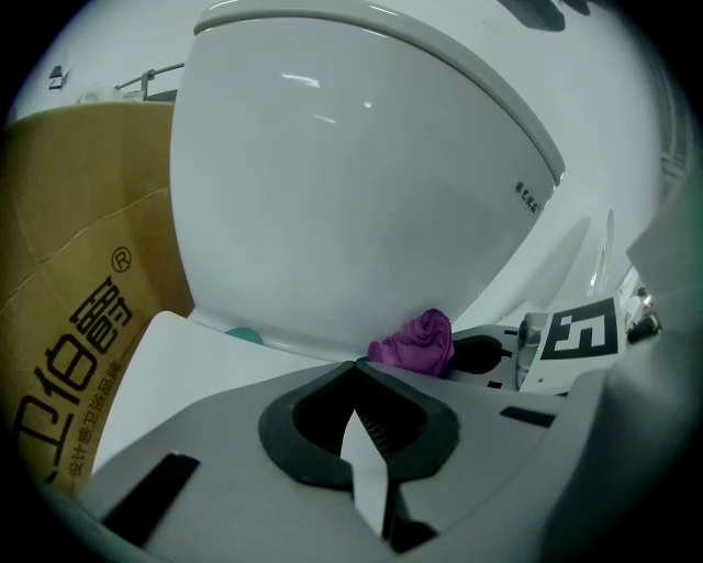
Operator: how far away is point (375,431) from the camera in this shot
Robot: 3.2 inches
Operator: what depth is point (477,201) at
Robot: 4.0 inches
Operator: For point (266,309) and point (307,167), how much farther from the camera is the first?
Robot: 3.1 inches
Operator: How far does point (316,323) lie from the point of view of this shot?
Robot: 7.3 inches
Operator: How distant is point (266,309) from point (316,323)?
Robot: 2.3 inches
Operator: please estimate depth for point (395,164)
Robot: 3.6 inches
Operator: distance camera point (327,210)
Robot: 4.4 inches
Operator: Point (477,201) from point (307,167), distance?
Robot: 5.0 inches
